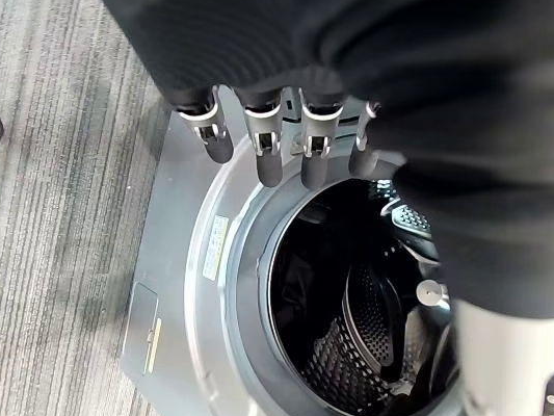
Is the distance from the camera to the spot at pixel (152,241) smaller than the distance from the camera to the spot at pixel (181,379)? No
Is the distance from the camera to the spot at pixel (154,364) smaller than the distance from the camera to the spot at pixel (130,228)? Yes
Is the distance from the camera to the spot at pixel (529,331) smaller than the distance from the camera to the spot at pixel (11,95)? Yes
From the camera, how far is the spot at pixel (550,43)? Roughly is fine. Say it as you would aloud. Four centimetres
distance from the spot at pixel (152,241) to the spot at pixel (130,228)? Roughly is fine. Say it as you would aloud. Six centimetres
